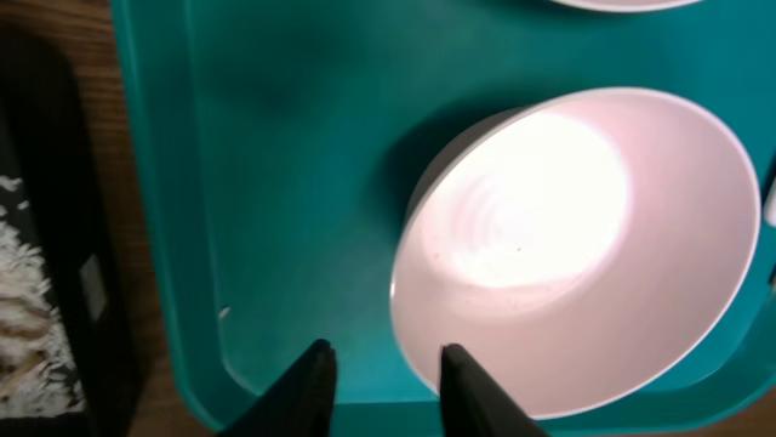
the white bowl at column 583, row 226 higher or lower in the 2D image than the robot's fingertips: higher
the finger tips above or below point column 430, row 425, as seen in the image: above
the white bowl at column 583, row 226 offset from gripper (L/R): right by 8.3 cm
